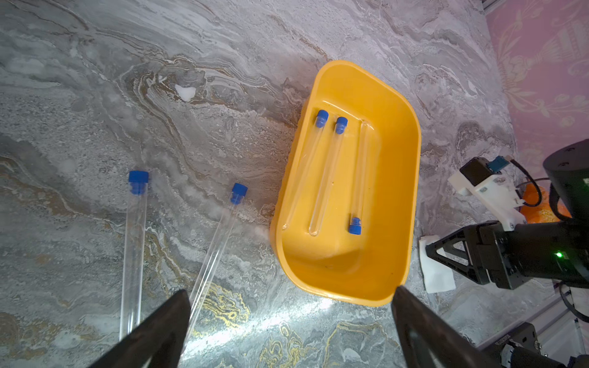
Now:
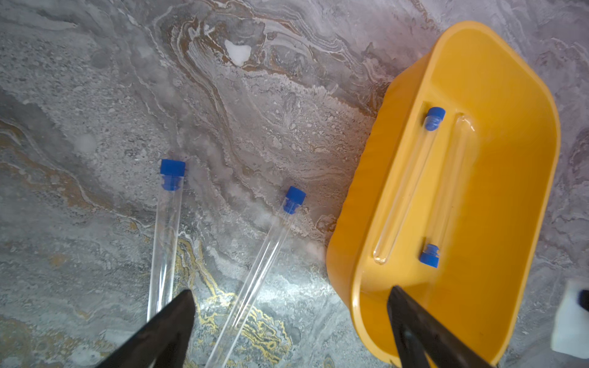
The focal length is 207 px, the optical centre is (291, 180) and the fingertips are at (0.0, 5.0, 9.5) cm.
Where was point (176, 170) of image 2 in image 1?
[141, 178]
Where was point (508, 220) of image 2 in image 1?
[399, 190]
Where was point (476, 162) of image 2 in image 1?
[380, 154]
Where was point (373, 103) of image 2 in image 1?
[294, 119]
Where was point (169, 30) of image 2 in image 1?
[132, 81]
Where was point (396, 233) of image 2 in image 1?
[324, 211]
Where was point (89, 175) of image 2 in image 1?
[70, 189]
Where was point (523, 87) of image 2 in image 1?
[389, 97]
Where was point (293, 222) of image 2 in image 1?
[240, 212]
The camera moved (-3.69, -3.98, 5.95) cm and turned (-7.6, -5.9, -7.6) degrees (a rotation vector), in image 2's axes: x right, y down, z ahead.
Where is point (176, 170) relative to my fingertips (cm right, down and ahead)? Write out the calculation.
Match in image 1: (141, 178)
Lens distortion: small
Without the rotation = (141, 178) rotated by (7.6, 5.9, 7.6) degrees = (173, 134)
Parallax in y = 134 − 170 = -36 px
Pixels from centre = 134 − 180 = -46 px
Depth = (focal length × move down − pixels from centre × move ahead) ÷ parallax = (207 × (-3.98) − (-46) × 5.95) ÷ (-36) = (-823.86 − (-273.7)) ÷ (-36) = -550.16 ÷ (-36) = 15.3 cm
Right of the camera = (x − centre x) × depth ÷ focal length = (176 − 291) × 15.3 ÷ 207 = -8.5 cm
Down from the camera = (y − centre y) × depth ÷ focal length = (170 − 180) × 15.3 ÷ 207 = -0.7 cm
From the fingertips = (right, down, depth) − fingertips = (-8.5, -0.7, 15.3) − (0.0, 5.0, 9.5) = (-8.5, -5.7, 5.8) cm
Between the fingers? no
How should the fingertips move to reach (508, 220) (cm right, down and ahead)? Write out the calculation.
Match in image 1: (399, 190)
Lens distortion: small
Without the rotation = (399, 190) rotated by (7.6, 5.9, 7.6) degrees = (427, 179)
Parallax in x = 427 − 508 = -81 px
Pixels from centre = 427 − 291 = 136 px
Depth = (focal length × move right − pixels from centre × move ahead) ÷ parallax = (207 × (-3.69) − 136 × 5.95) ÷ (-81) = (-763.83 − 809.2) ÷ (-81) = -1573.03 ÷ (-81) = 19.4 cm
Right of the camera ≈ 20.4 cm
Down from the camera ≈ 3.5 cm
From the fingertips = (right, down, depth) − fingertips = (20.4, 3.5, 19.4) − (0.0, 5.0, 9.5) = (20.4, -1.5, 9.9) cm
Between the fingers? no
